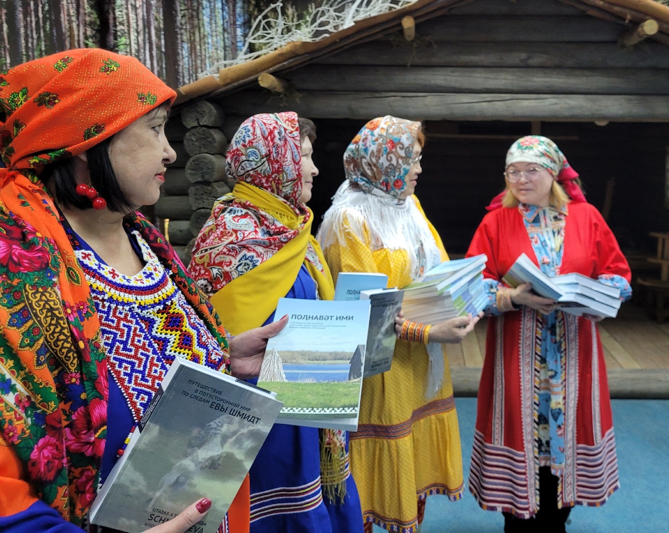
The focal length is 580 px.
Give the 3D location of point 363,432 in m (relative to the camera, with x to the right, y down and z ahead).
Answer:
(0.13, 0.75, 2.61)

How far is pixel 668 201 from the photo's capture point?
7.39m

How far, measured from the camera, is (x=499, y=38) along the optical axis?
14.2 feet

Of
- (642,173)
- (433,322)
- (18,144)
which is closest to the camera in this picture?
(18,144)

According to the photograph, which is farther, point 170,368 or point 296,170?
point 296,170

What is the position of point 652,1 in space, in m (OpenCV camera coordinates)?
(2.13, -1.78, 3.87)

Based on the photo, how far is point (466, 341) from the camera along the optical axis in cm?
630

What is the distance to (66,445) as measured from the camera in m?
1.00

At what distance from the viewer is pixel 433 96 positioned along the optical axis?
4.42 m

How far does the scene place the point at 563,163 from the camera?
2.85 m

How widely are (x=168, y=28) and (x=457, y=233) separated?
533 centimetres

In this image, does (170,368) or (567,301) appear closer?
(170,368)

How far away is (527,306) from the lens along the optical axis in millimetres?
2754

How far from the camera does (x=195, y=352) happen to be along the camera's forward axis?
1.33 meters

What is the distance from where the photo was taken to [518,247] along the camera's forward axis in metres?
2.81

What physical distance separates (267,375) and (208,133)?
3123 mm

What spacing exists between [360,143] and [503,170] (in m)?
5.92

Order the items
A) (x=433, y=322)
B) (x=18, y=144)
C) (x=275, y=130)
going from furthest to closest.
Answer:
(x=433, y=322)
(x=275, y=130)
(x=18, y=144)

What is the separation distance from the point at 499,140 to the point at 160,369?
24.7 feet

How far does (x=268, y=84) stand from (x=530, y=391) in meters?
2.77

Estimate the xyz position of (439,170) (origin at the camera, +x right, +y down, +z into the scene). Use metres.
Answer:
(1.51, -1.38, 8.24)

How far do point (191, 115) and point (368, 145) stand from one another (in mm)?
2156
